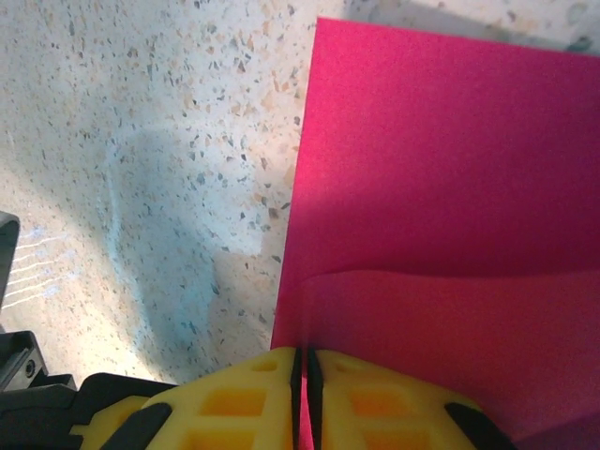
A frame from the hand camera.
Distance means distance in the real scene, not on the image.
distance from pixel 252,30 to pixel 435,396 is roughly 8.1 centimeters
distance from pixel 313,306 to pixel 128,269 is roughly 10.7 centimeters
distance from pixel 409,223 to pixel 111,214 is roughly 13.5 centimeters
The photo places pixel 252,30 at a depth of 7.8 centimeters.
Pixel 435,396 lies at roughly 6.3 centimeters from the camera.
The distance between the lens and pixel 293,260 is 8.4 centimeters.
